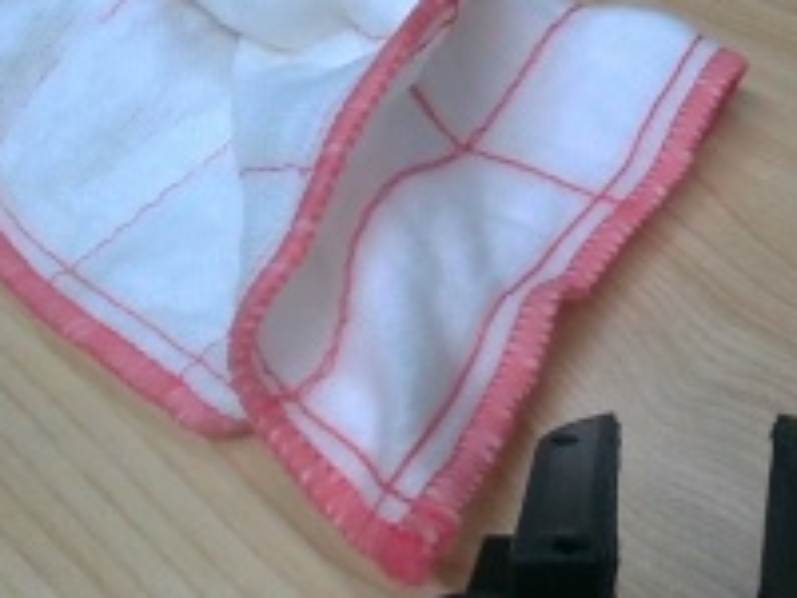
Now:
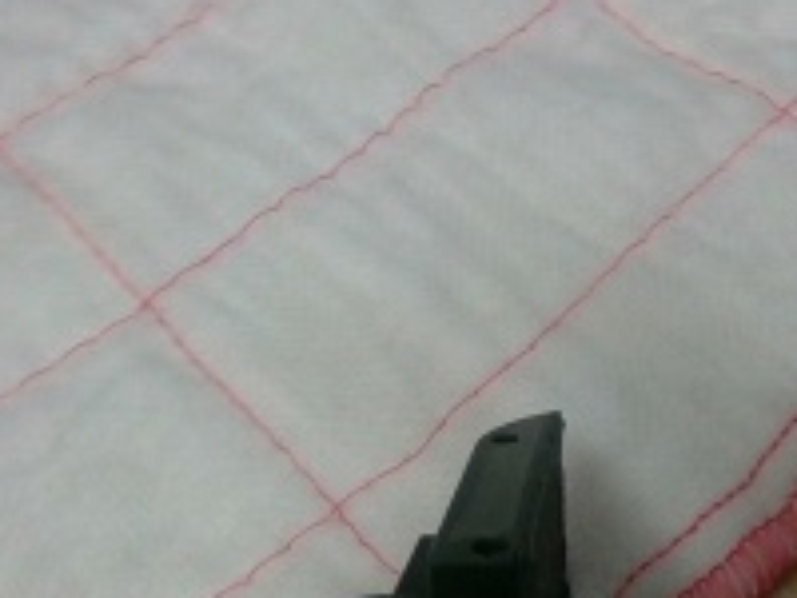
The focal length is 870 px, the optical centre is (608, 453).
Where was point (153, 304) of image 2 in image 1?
out of view
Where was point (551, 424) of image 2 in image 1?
on the gripper
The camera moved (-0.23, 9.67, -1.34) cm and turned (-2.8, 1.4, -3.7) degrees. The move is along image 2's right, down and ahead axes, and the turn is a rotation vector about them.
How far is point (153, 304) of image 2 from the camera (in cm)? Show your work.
In image 1: out of view, so can't triangulate
Estimated depth ~ 13.1 cm
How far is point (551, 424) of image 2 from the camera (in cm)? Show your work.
In image 1: it moves with the camera, so can't triangulate
Estimated depth ~ 9.5 cm
